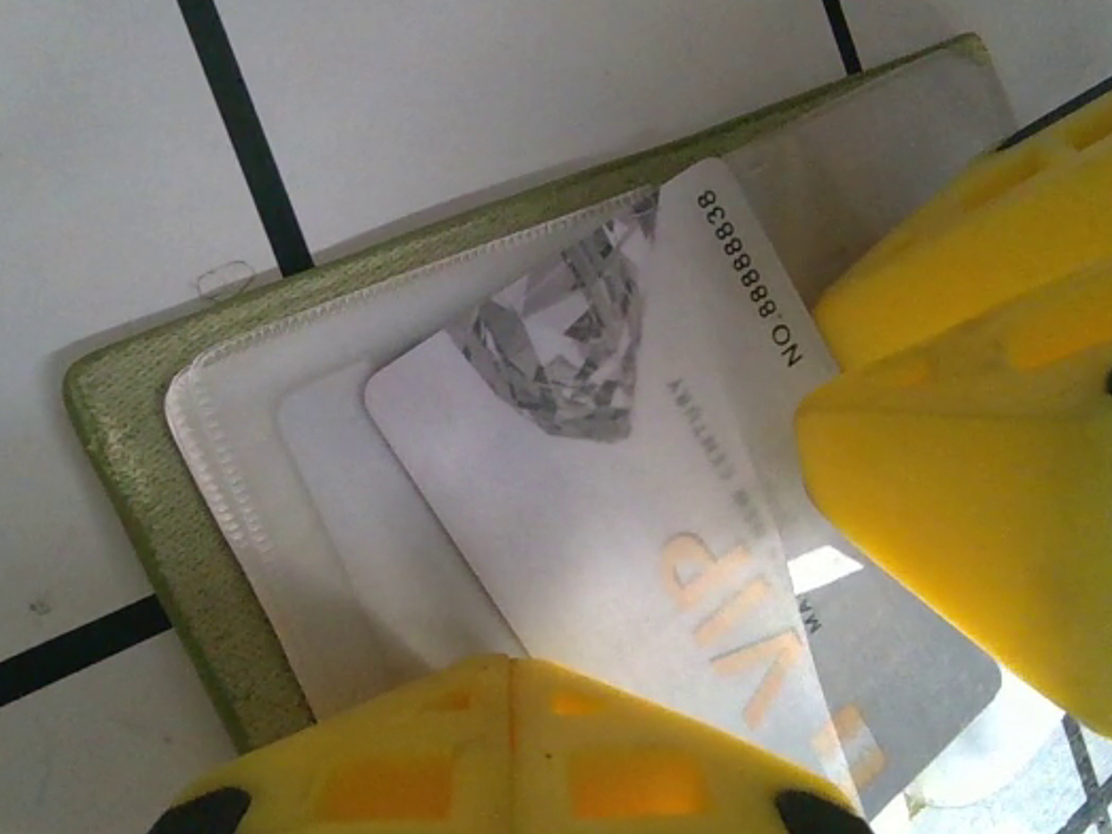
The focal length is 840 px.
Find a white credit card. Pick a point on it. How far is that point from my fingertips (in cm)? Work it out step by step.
Where the fingertips would meet: pixel (501, 702), depth ≈ 9.4 cm
White credit card: pixel (580, 423), depth ≈ 9.8 cm
Ahead = object depth − fingertip depth = 9.8 − 9.4 = 0.4 cm
Right of the fingertips ≈ 0.9 cm
Down from the fingertips ≈ -3.1 cm
Total distance = √(ahead² + right² + down²) = √(0.4² + 0.9² + (-3.1)²) = 3.3 cm
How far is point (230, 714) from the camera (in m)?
0.085
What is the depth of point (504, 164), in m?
0.107
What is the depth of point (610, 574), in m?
0.097
